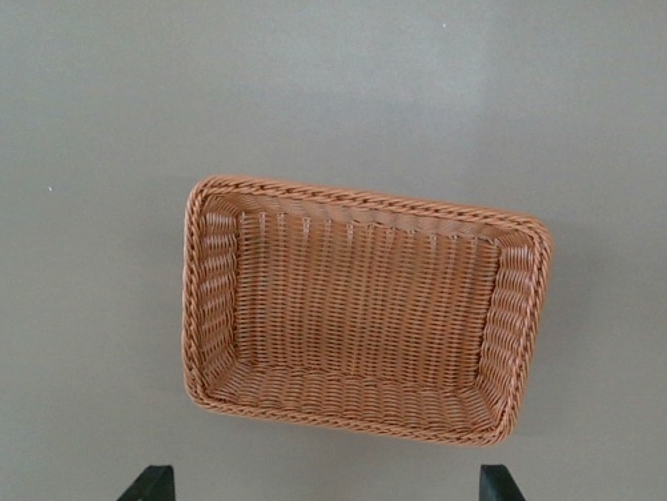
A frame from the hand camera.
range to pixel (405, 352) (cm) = 55.9
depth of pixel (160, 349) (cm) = 59.3
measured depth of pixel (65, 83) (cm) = 54.1
